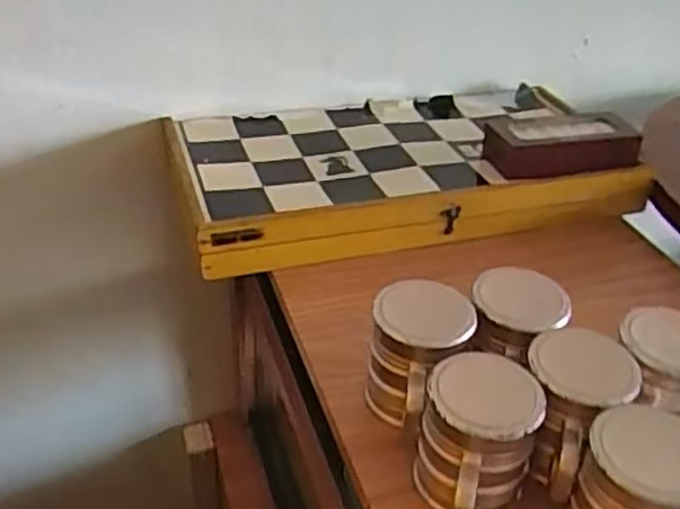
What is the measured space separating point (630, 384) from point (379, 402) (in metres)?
0.183

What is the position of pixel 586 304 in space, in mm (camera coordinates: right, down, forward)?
(234, 48, 682)

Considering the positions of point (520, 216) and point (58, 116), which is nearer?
point (520, 216)

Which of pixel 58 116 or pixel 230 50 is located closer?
pixel 58 116

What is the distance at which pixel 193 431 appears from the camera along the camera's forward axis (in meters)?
1.099

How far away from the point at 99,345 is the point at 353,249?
473 mm

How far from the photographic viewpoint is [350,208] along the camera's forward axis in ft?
2.253

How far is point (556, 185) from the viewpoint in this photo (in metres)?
0.743

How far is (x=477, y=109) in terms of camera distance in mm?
910

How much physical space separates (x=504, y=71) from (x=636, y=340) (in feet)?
2.726

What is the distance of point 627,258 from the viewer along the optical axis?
0.736 m

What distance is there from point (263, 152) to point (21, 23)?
26.6 cm

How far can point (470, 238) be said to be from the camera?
74.0cm

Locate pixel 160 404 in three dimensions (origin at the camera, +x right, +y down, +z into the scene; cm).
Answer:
(-26.2, 22.0, 107.0)

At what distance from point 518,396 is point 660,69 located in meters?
0.967

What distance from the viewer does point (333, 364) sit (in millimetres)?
595

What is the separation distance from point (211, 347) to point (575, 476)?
26.49 inches

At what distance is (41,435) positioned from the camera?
104.1 centimetres

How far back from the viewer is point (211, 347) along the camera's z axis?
103.7cm

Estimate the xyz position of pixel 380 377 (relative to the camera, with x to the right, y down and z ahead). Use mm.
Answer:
(30, 90, 527)

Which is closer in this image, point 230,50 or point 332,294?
point 332,294

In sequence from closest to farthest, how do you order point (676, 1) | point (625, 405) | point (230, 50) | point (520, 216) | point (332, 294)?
1. point (625, 405)
2. point (332, 294)
3. point (520, 216)
4. point (230, 50)
5. point (676, 1)

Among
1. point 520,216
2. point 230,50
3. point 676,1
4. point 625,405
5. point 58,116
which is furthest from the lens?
point 676,1
